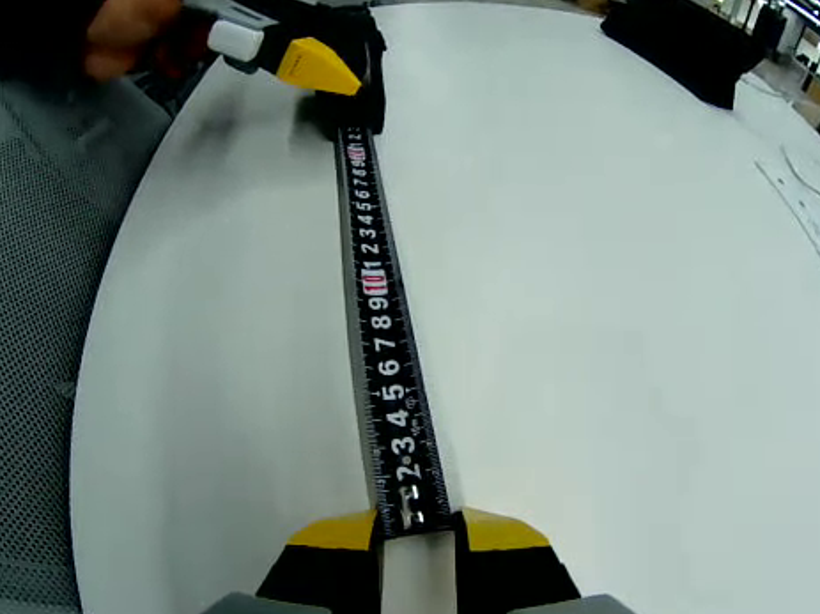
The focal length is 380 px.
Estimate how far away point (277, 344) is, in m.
0.160
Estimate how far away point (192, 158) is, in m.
0.238
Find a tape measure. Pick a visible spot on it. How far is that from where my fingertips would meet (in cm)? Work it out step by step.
Where the fingertips would meet: pixel (418, 506), depth ≈ 12.5 cm
Tape measure: pixel (399, 441), depth ≈ 12.8 cm
Ahead = object depth - fingertip depth = 12.8 - 12.5 = 0.3 cm
Right of the fingertips ≈ -0.7 cm
Down from the fingertips ≈ -2.5 cm
Straight-line distance = √(ahead² + right² + down²) = √(0.3² + (-0.7)² + (-2.5)²) = 2.6 cm
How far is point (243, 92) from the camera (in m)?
0.287
